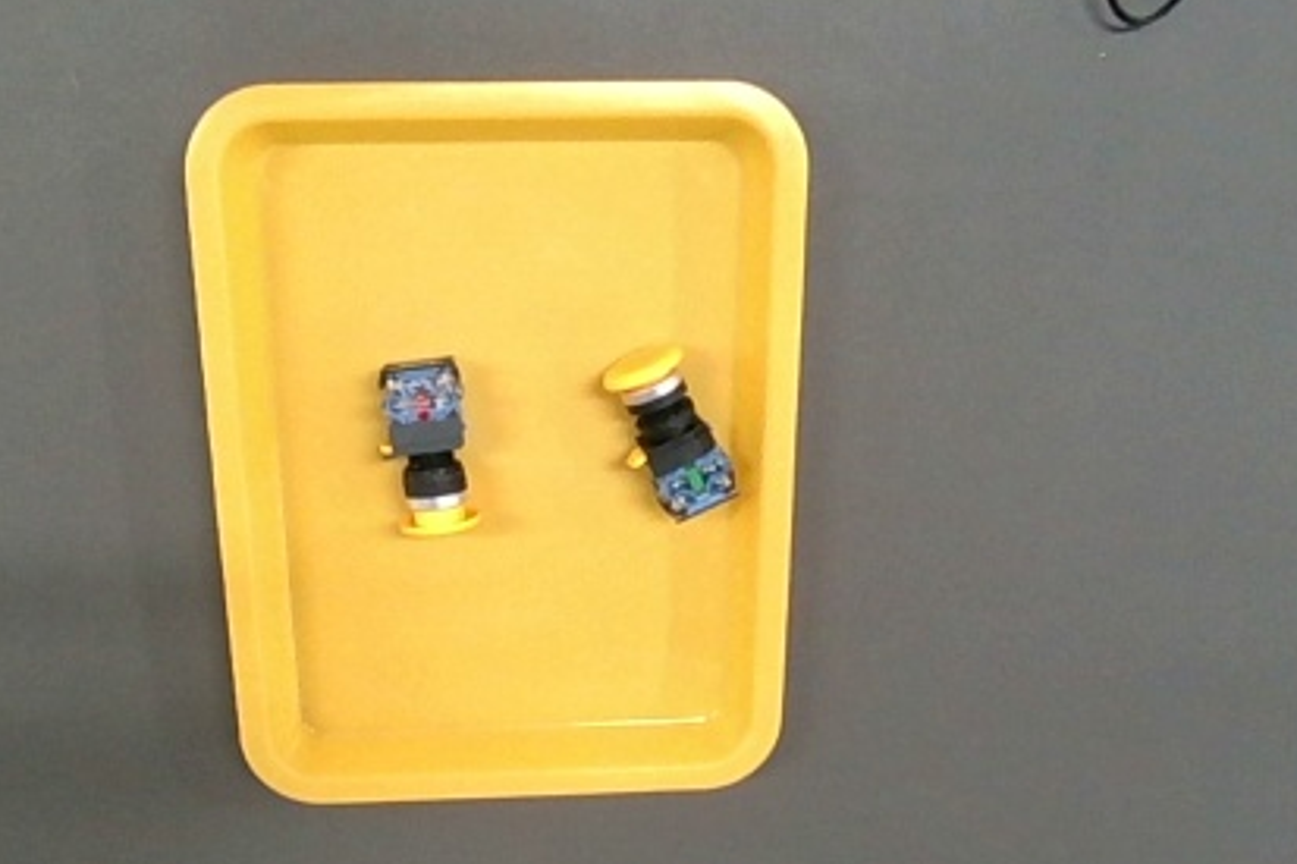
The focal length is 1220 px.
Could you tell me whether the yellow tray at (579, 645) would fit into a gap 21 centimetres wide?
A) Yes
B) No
B)
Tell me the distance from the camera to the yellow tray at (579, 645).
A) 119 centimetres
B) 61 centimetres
B)
